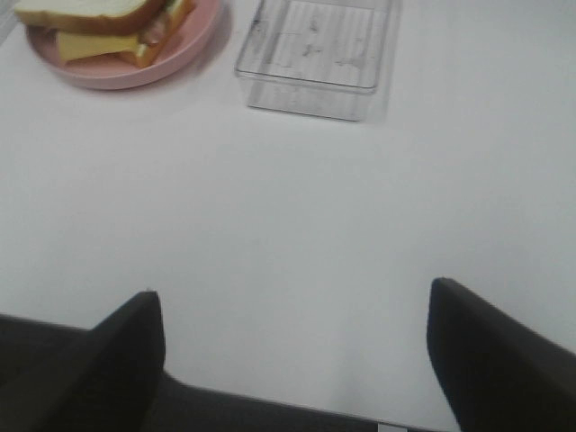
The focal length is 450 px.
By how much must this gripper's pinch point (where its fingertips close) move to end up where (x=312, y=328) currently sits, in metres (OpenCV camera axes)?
(0.018, 0.066, 0.219)

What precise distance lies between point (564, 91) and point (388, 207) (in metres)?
0.236

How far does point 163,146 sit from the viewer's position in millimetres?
429

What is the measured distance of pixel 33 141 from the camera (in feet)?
1.417

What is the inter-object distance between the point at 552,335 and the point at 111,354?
0.346m

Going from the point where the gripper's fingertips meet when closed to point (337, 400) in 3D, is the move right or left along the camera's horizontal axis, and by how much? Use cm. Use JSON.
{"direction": "right", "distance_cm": 3.4}

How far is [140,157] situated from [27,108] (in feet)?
0.449

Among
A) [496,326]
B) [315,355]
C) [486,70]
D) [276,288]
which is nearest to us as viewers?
[496,326]

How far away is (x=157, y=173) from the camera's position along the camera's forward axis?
1.356ft

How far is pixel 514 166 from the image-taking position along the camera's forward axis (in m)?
0.414

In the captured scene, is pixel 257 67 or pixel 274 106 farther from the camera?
pixel 257 67

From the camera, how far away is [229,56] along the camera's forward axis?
491mm

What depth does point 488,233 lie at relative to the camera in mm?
379

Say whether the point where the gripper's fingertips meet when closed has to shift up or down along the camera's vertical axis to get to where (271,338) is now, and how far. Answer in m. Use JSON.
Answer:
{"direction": "down", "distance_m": 0.072}

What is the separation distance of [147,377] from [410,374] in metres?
0.262

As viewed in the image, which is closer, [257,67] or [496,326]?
[496,326]

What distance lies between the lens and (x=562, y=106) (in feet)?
1.478

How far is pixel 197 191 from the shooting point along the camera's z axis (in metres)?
0.403

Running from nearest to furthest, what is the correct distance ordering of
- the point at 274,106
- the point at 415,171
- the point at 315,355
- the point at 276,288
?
the point at 315,355, the point at 276,288, the point at 415,171, the point at 274,106

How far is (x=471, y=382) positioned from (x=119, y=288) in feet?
1.031

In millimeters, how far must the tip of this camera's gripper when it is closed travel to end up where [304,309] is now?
233

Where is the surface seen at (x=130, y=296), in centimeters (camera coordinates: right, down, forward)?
(-12.3, 7.6, 35.4)

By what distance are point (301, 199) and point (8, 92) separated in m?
0.325

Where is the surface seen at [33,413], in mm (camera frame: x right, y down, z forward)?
(-37, 31, 66)

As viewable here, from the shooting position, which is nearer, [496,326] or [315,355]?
[496,326]

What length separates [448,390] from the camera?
0.107 meters

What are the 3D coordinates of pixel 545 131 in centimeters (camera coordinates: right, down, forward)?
(24.7, -6.5, 43.5)
